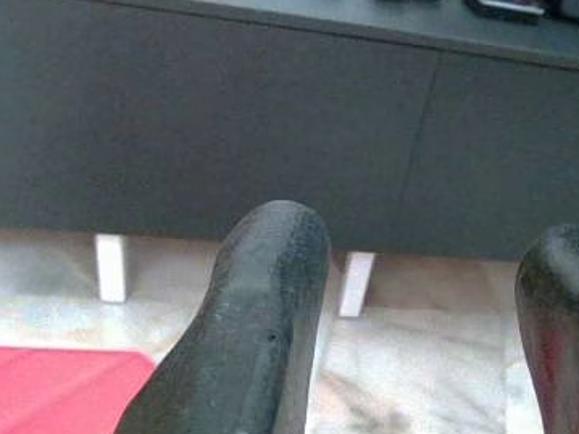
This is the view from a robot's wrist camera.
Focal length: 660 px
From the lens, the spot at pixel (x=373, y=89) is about 826mm away.
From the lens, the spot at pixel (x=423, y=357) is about 1107mm away.
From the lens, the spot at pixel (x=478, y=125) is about 853mm away.
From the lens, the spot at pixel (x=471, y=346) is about 1140mm away.
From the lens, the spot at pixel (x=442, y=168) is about 891mm away.
